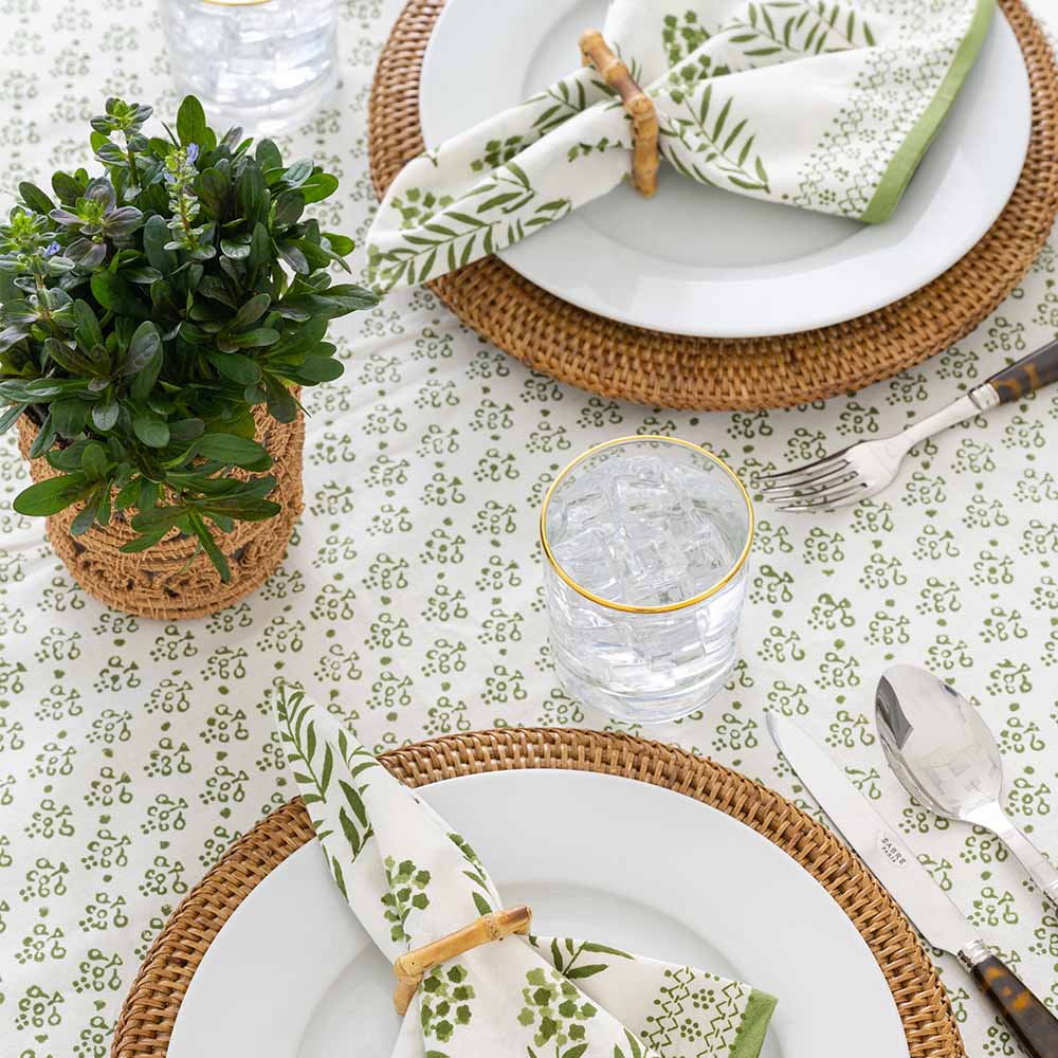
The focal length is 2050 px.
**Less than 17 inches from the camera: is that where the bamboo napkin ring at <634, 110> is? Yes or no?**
No

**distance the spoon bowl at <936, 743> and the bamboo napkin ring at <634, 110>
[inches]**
11.9

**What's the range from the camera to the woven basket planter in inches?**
30.8

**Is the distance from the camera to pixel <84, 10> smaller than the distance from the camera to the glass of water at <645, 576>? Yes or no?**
No

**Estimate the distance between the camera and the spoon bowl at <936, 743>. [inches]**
31.1

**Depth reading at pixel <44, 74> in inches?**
39.8

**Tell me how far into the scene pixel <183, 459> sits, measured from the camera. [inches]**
27.9

